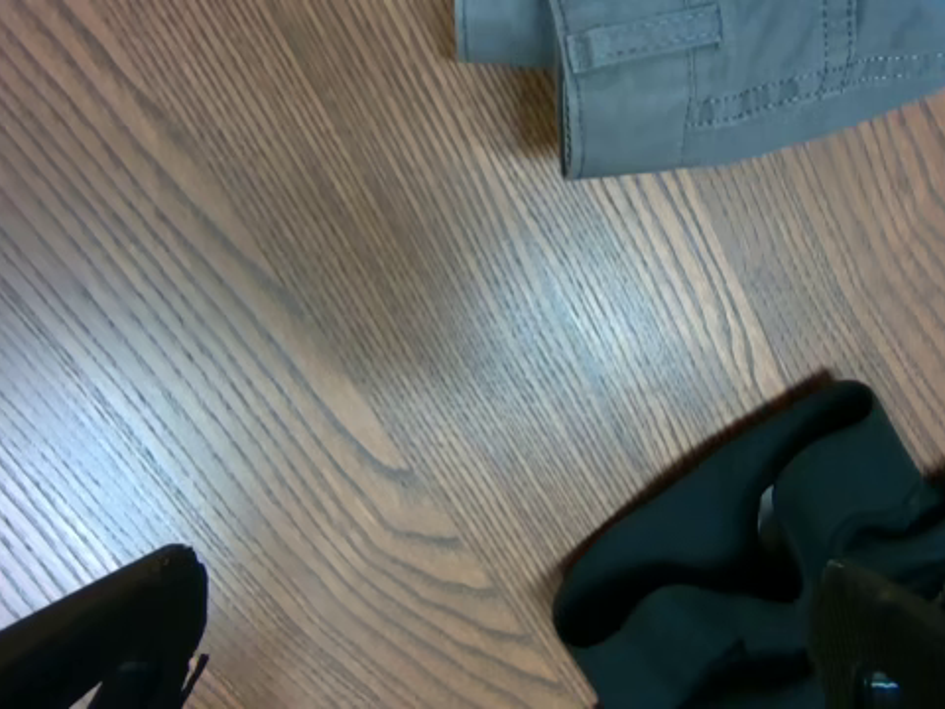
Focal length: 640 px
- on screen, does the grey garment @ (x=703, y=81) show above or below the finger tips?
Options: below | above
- above
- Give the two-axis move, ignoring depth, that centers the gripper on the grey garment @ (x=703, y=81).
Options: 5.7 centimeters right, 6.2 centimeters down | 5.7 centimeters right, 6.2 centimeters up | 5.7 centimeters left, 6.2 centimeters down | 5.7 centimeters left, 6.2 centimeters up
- 5.7 centimeters right, 6.2 centimeters up
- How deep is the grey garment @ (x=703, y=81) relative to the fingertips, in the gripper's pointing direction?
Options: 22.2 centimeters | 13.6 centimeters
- 13.6 centimeters
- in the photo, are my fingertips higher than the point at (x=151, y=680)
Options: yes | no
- yes
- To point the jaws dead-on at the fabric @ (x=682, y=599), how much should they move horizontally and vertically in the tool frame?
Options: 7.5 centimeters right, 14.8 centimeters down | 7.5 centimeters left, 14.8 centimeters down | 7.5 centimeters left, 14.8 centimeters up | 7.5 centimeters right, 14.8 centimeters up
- 7.5 centimeters right, 14.8 centimeters down
